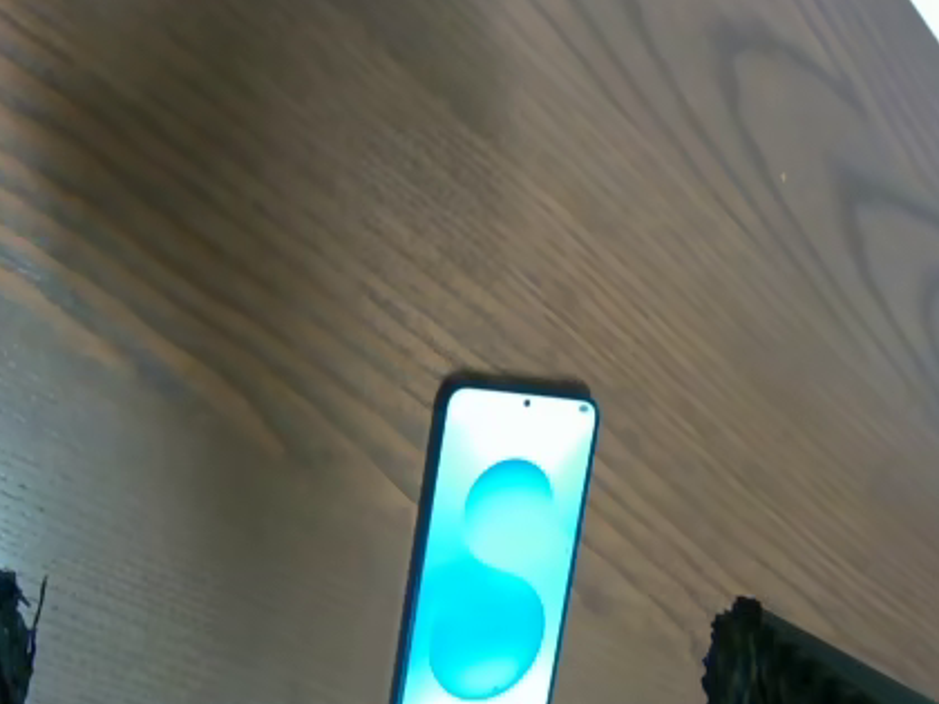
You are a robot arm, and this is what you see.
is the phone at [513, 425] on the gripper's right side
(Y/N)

Y

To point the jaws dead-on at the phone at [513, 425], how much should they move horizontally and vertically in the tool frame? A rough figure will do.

right: 6 cm, then down: 7 cm

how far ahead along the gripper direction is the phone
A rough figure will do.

around 18 cm

